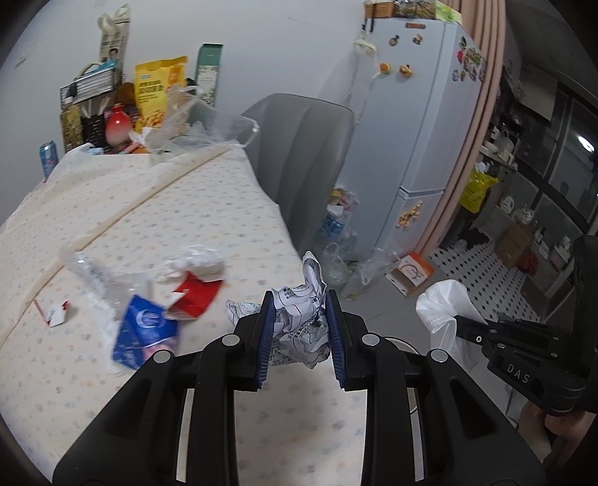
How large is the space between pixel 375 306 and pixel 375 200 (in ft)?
1.863

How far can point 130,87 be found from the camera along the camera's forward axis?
57.3 cm

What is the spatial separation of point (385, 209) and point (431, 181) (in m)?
0.289

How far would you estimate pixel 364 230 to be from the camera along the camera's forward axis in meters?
1.259

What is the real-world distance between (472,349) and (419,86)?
100.4cm

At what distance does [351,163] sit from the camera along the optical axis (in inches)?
48.20

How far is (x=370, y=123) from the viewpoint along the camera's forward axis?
3.351 ft

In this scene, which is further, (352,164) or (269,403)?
(352,164)

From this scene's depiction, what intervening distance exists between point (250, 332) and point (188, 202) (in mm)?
337

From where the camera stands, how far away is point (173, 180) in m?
0.405

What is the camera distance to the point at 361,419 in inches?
6.04

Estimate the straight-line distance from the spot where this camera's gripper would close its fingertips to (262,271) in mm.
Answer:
150

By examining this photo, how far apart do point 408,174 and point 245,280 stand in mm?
936

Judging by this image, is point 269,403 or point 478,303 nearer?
point 269,403

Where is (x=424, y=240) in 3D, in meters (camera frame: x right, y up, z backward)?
(0.828, -0.004, -1.368)

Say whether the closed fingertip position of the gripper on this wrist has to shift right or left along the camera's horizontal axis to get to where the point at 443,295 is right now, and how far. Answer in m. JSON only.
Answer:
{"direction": "right", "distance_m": 0.137}

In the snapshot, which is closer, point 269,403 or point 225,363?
point 225,363

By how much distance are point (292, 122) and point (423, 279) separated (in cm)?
112.2

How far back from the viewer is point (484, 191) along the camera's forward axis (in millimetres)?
1123

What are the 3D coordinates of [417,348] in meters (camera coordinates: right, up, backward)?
(0.619, -0.567, -0.989)

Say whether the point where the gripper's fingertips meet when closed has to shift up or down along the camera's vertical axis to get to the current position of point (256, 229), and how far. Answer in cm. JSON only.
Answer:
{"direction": "up", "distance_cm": 5.0}

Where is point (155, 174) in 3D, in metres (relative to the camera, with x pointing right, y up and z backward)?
(-0.274, 0.125, -0.366)

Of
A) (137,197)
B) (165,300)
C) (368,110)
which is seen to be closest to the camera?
(165,300)

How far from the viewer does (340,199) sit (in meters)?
1.284

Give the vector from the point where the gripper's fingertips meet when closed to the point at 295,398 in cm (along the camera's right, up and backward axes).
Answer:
(-0.3, -10.3, -3.5)

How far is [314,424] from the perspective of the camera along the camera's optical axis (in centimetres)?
14.8

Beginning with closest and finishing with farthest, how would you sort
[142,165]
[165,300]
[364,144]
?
[165,300] < [142,165] < [364,144]
